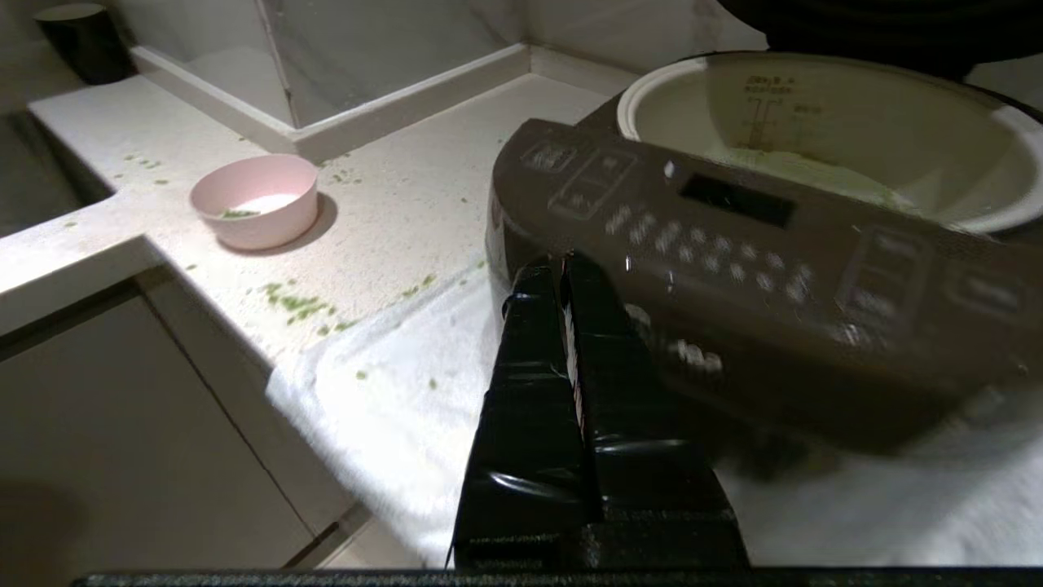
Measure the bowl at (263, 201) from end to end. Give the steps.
Physical size ≈ 12.2 cm
Edges: (198, 215), (316, 191)
Apparent size = √((316 − 198)² + (215 − 191)²) = 120 px
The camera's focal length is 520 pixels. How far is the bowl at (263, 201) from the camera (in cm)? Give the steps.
Depth = focal length × physical size / apparent size = 520 × 12.2 / 120 = 52.9 cm
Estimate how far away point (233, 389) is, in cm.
70.9
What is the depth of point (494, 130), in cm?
68.4
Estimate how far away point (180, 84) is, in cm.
74.8
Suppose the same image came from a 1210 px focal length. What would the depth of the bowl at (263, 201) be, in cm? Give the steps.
Depth = focal length × physical size / apparent size = 1210 × 12.2 / 120 = 123.0 cm
